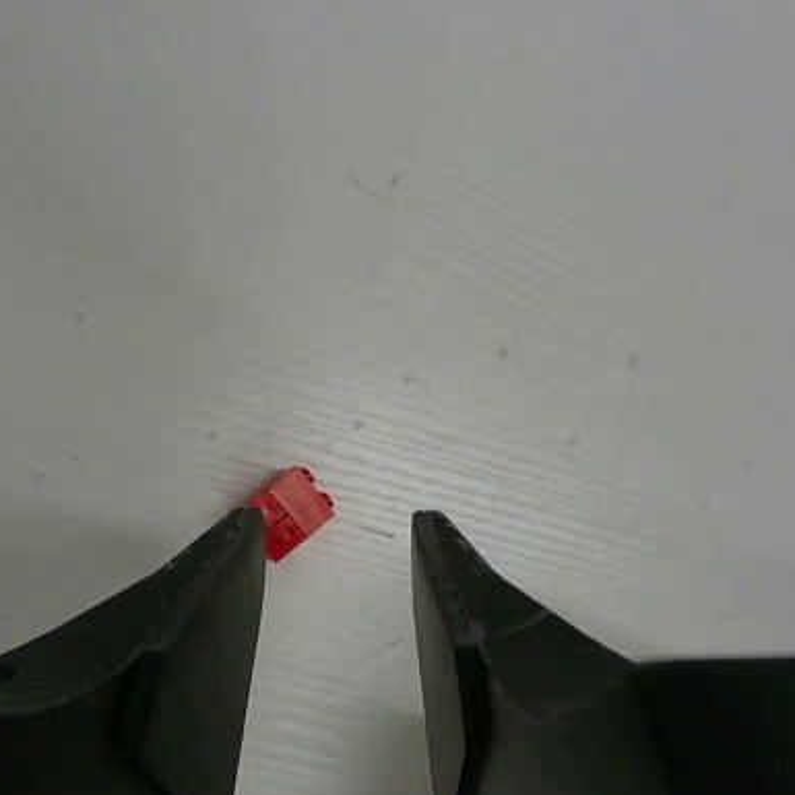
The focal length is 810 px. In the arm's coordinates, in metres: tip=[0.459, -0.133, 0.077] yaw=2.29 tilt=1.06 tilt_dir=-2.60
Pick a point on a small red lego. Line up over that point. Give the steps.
Small red lego: at (296, 509)
Spot straight below the gripper: (292, 534)
Error right in the picture ~ 0.001 m
Error up in the picture ~ 0.006 m
Picture right, in the arm's axes = (cos(yaw), sin(yaw)) = (cos(2.29), sin(2.29)) = (-0.659, 0.752)
Picture up, in the arm's axes = (-sin(yaw), cos(yaw)) = (-0.752, -0.659)
Move = error right * picture right + error up * picture up = 0.001 * (-0.659, 0.752) + 0.006 * (-0.752, -0.659) = (-0.005, -0.003) m
Goal = tip + move = (0.459, -0.133) + (-0.005, -0.003) = (0.454, -0.136) m
Distance to move = sqrt((-0.005)**2 + (-0.003)**2) = 0.006 m
Lined up before moving (within 0.02 m)? 0.006 < 0.02, so yes
